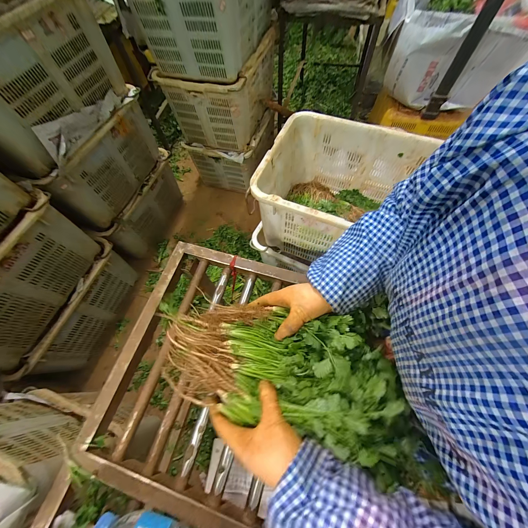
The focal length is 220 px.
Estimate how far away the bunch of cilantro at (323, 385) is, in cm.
35.0
